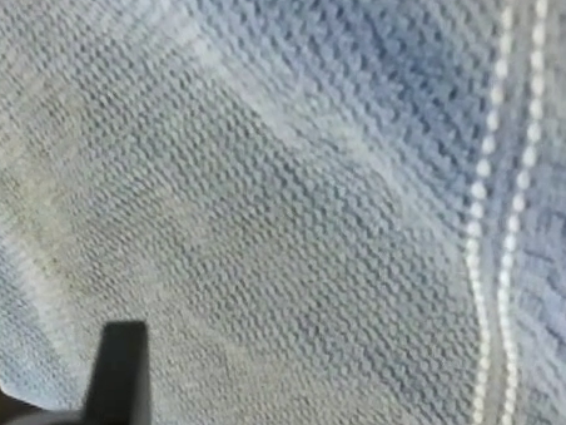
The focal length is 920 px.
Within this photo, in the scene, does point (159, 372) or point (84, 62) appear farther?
point (159, 372)

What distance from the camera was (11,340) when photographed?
461mm

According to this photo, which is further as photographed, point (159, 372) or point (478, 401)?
point (159, 372)

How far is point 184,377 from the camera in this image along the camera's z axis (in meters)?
0.372

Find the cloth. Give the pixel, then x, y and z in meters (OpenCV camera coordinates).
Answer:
(227,196), at (-0.017, -0.005, 0.285)

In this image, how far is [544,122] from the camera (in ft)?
0.655

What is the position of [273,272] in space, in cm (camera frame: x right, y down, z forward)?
(-0.3, 1.9, 29.0)

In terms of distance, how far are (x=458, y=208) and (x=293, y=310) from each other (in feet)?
0.282

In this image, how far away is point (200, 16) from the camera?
0.796ft

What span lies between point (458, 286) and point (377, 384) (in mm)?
60

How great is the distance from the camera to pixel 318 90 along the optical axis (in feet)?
0.760

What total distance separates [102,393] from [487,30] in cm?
11.5

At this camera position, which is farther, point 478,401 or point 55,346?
point 55,346

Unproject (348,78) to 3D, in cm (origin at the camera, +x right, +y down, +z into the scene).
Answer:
(1.5, -3.2, 22.3)

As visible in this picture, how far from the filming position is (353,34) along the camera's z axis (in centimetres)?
21.7

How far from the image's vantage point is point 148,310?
1.183ft

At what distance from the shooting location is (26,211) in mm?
384

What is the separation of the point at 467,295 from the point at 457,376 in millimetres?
31
